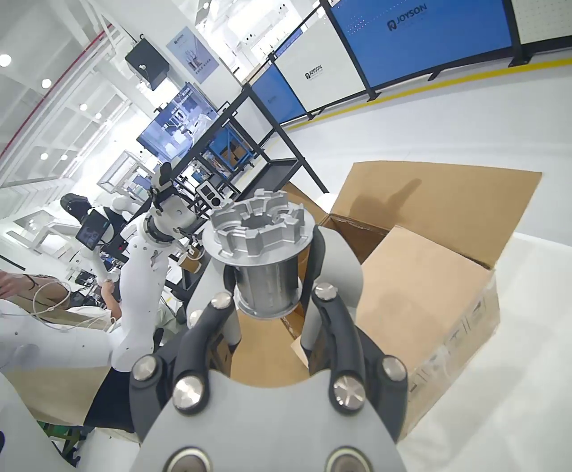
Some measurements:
Question: From this vantage point, how far off is the spot at pixel x=468, y=129, in inches? A rough figure will do.
Answer: Roughly 52 inches from the viewpoint.

Question: From this vantage point, how far off is the spot at pixel x=335, y=215, in inches? A rough figure will do.
Answer: Roughly 18 inches from the viewpoint.

Question: From this vantage point, how far off is the spot at pixel x=152, y=250, in inches? A rough figure will do.
Answer: Roughly 18 inches from the viewpoint.

Question: From this vantage point, how far off is the spot at pixel x=479, y=323, in inches? A rough figure will do.
Answer: Roughly 10 inches from the viewpoint.

Question: From this vantage point, how far off is the spot at pixel x=63, y=168, in inches? A rough figure will do.
Answer: Roughly 159 inches from the viewpoint.

Question: From this vantage point, how far off is the spot at pixel x=450, y=52, in inches? A rough figure will do.
Answer: Roughly 64 inches from the viewpoint.

